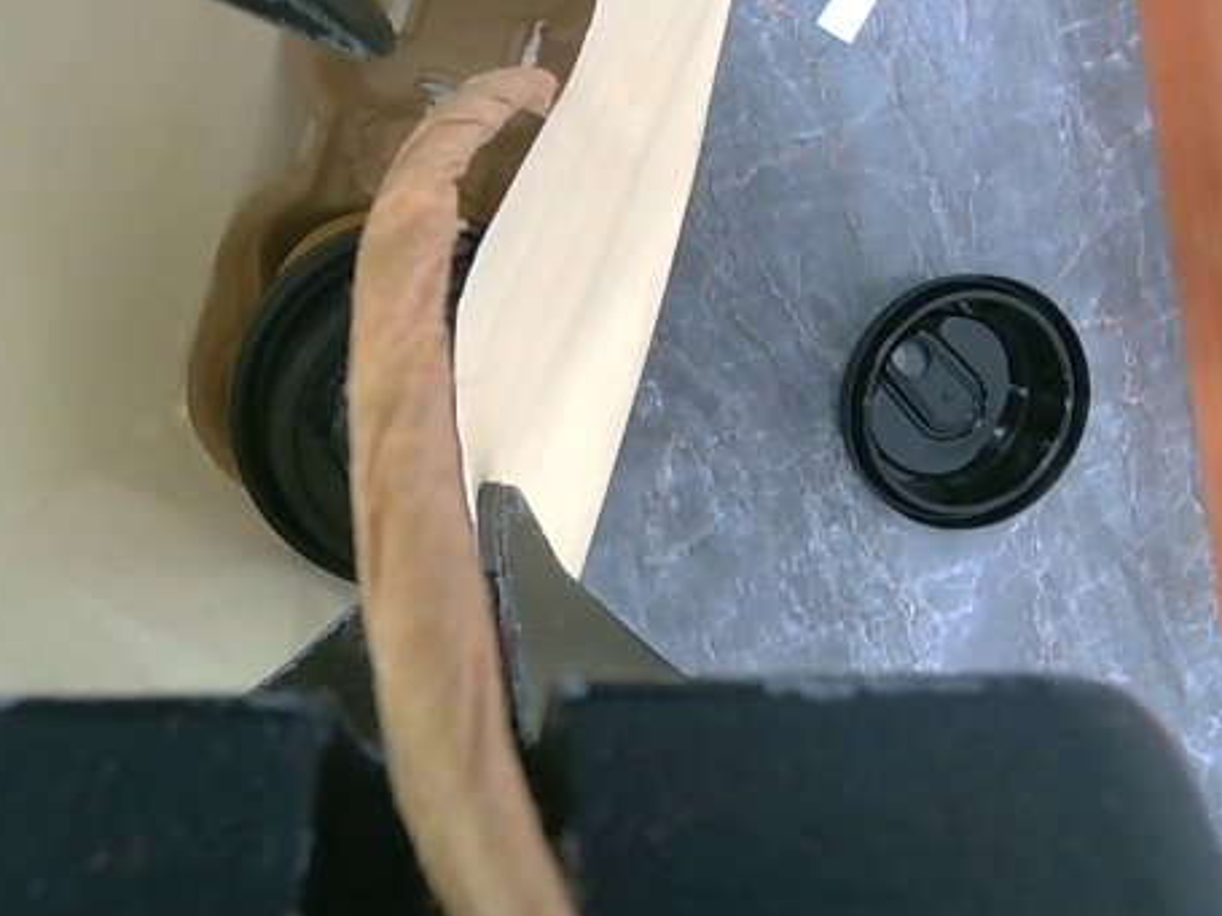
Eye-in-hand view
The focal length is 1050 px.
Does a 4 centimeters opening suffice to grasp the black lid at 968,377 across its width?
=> no
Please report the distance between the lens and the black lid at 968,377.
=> 37.9 centimeters from the camera.
